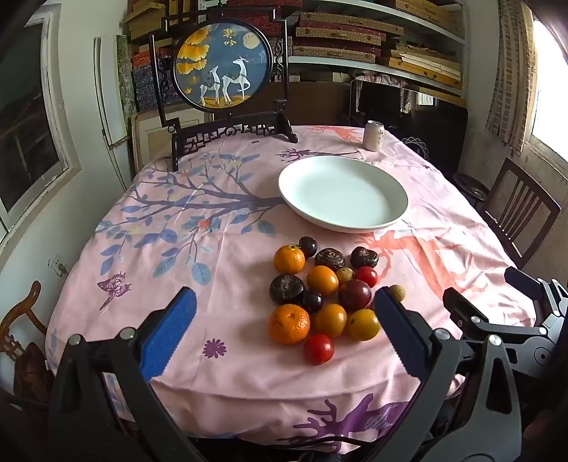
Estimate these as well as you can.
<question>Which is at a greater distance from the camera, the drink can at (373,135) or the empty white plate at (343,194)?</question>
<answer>The drink can.</answer>
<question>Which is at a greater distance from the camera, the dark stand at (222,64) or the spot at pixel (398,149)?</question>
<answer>The spot at pixel (398,149).</answer>
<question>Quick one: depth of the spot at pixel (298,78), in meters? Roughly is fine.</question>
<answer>1.18 meters.</answer>
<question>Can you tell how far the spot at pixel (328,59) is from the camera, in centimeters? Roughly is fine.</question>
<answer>104 centimeters.</answer>
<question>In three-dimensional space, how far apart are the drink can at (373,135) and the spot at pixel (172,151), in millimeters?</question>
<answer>595 millimeters.</answer>
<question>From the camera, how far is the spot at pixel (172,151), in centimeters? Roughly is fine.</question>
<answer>53 centimeters.</answer>
